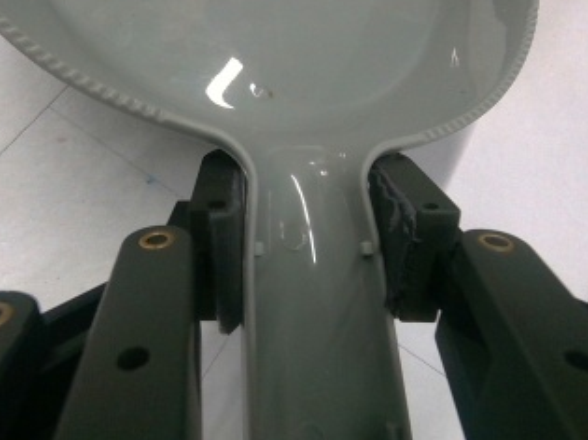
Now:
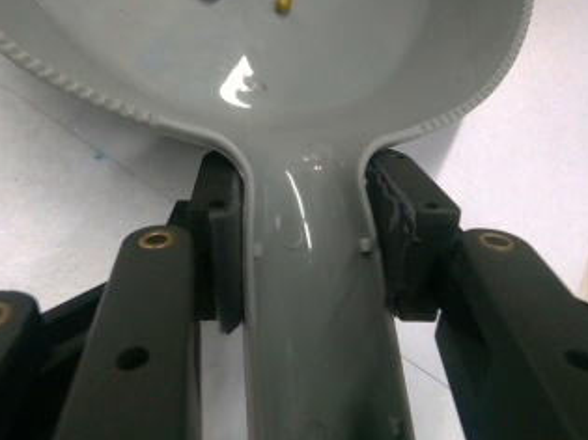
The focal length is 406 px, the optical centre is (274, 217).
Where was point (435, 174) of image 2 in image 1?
[443, 187]
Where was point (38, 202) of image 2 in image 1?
[101, 219]
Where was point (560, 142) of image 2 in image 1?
[568, 159]
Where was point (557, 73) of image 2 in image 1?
[564, 95]
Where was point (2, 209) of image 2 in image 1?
[73, 226]
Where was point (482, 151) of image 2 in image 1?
[490, 169]
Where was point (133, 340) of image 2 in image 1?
on the gripper
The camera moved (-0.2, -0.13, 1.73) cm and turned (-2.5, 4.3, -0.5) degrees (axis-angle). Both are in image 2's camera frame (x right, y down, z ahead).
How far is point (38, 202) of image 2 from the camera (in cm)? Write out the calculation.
Match in image 1: (101, 219)
Lens distortion: small
Corrected for the turn = (101, 219) rotated by (2.5, -4.3, 0.5) degrees = (64, 199)
Disparity in x = 64 - 38 = 26 px
Pixels from centre = 64 - 274 = -210 px
Depth = (focal length * move right - pixels from centre * move ahead) / disparity = (406 * (-0.2) - (-210) * 1.73) / 26 = (-81.2 - (-363.3)) / 26 = 282.1 / 26 = 10.9 cm
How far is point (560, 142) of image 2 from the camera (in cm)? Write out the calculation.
Match in image 1: (568, 159)
Lens distortion: small
Corrected for the turn = (568, 159) rotated by (2.5, -4.3, 0.5) degrees = (526, 146)
Disparity in x = 526 - 560 = -34 px
Pixels from centre = 526 - 274 = 252 px
Depth = (focal length * move right - pixels from centre * move ahead) / disparity = (406 * (-0.2) - 252 * 1.73) / (-34) = (-81.2 - 435.96) / (-34) = -517.16 / (-34) = 15.2 cm
